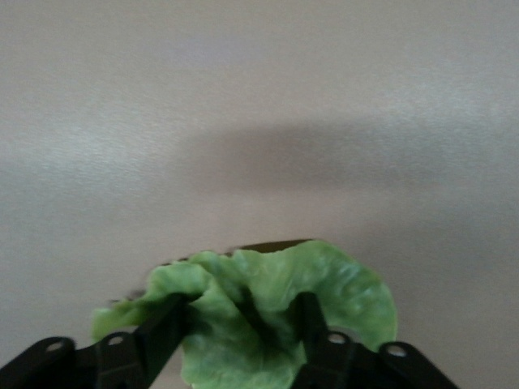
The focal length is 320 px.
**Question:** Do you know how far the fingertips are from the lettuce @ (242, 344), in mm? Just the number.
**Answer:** 27

